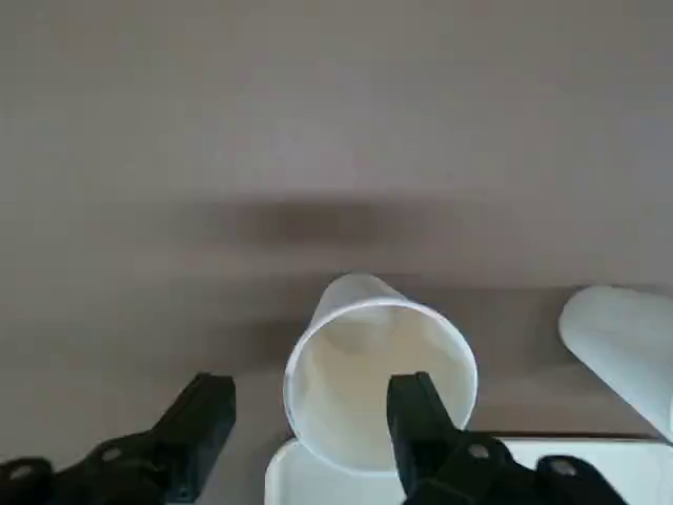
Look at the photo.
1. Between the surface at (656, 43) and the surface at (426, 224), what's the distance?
About 0.181 metres.
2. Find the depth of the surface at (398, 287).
About 0.268 metres.
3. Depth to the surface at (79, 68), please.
About 0.238 metres.
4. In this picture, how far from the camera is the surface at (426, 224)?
About 0.262 metres.
